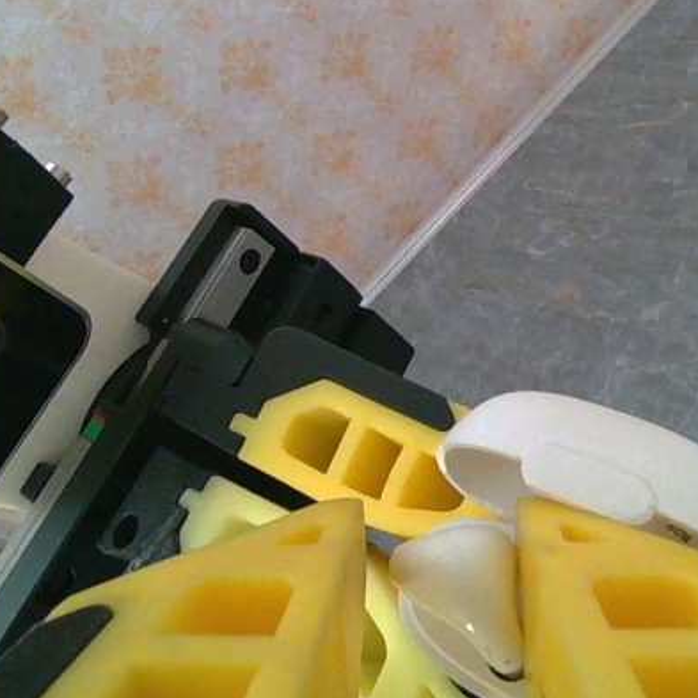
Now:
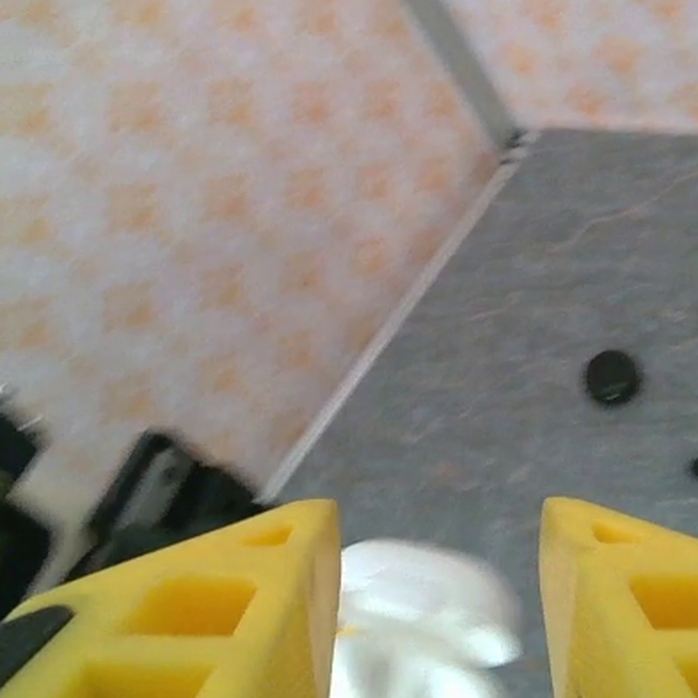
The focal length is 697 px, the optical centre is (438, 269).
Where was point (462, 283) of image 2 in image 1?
[619, 83]
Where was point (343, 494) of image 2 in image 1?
[453, 299]
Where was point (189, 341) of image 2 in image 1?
[308, 114]
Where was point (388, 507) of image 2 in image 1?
[500, 320]
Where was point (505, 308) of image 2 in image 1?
[667, 119]
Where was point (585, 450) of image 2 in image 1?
out of view
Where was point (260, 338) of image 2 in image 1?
[383, 119]
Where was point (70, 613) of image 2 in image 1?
on the gripper
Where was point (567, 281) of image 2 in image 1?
out of view
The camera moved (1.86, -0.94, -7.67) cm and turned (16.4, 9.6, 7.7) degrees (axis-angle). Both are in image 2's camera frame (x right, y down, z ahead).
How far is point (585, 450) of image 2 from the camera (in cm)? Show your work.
Same point in image 1: out of view, so can't triangulate
Depth by eye ~ 56.6 cm
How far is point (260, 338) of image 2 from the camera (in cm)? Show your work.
Same point in image 1: (383, 119)
Lens distortion: small
Without the rotation = (383, 119) rotated by (-16.4, -9.6, -7.7) degrees = (258, 336)
Shift in x = 258 - 260 = -2 px, too small to triangulate
Depth by eye ~ 77.6 cm
